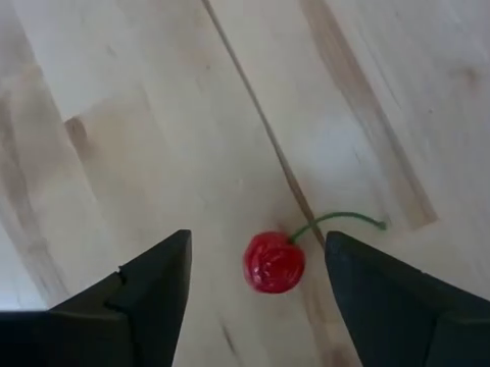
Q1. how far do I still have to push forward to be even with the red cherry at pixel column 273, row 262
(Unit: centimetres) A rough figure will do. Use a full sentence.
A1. Moving straight along its axis, the tool tip reaches the level of the red cherry at pixel column 273, row 262 after 3 centimetres.

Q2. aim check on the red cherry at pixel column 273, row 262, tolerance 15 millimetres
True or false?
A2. False.

